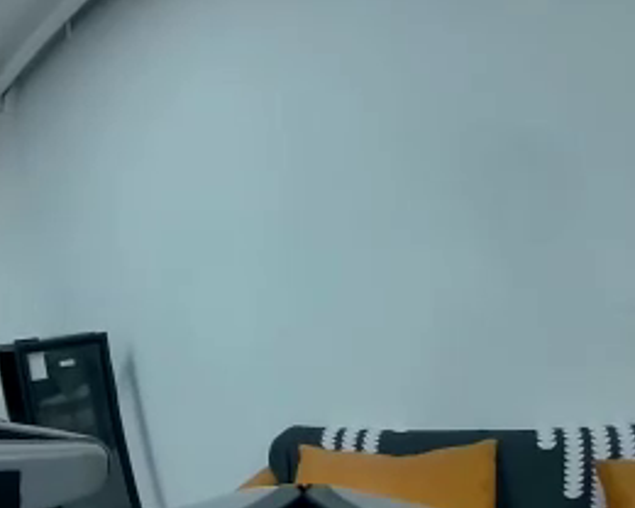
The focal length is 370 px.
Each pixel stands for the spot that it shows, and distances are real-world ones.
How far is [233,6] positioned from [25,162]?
65.45 inches

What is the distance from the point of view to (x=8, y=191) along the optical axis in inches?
77.26

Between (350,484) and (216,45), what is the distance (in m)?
1.512

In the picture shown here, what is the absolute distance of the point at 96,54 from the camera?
167.0 cm

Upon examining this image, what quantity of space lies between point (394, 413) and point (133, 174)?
4.499 feet

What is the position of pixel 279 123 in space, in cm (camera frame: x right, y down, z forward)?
(-11.9, -42.0, 118.0)

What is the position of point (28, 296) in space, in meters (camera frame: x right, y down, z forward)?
(-1.753, 0.196, 1.899)

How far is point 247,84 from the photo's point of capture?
1241 millimetres

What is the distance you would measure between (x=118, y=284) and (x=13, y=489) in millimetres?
1585

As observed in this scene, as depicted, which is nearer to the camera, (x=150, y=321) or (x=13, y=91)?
(x=150, y=321)

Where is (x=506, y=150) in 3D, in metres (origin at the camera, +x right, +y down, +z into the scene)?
(0.477, -0.276, 0.894)

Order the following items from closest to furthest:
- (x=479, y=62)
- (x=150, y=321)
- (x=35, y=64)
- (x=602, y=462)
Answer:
(x=602, y=462) < (x=479, y=62) < (x=150, y=321) < (x=35, y=64)

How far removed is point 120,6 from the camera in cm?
161.6

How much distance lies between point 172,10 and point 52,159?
104.2 centimetres

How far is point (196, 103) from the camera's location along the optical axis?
133.9 centimetres

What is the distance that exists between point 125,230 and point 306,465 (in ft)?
3.965

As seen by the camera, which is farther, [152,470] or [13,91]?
[13,91]

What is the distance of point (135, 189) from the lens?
4.815 ft

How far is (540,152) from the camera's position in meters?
0.857

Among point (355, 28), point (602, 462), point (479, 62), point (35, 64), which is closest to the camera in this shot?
point (602, 462)

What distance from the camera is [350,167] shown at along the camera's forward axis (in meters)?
1.072

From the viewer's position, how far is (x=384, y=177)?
40.44 inches

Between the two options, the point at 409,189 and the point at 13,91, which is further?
the point at 13,91
